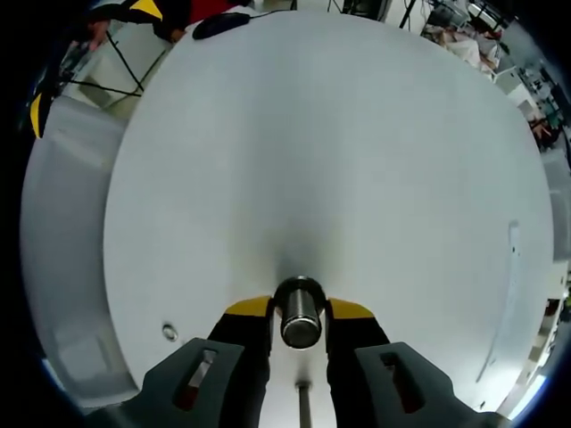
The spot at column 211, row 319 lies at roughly 135 millimetres from the camera.
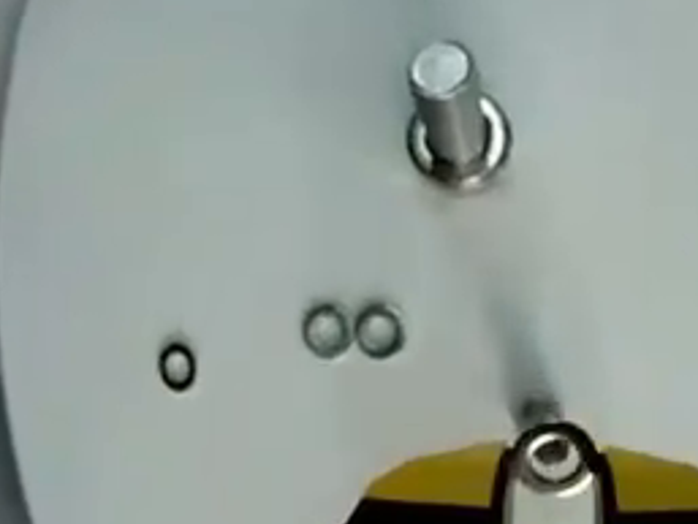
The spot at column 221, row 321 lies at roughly 221 millimetres from the camera.
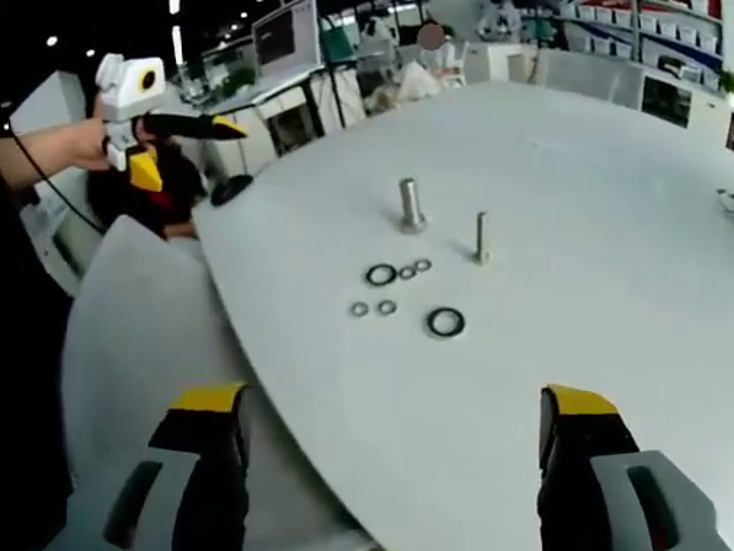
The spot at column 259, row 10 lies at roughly 2981 millimetres from the camera.
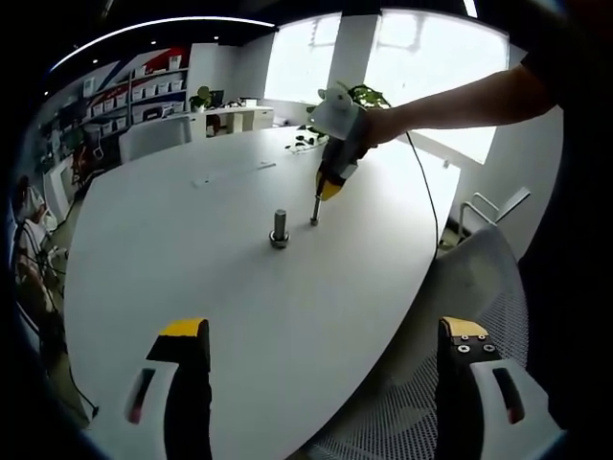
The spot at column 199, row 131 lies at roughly 2232 millimetres from the camera.
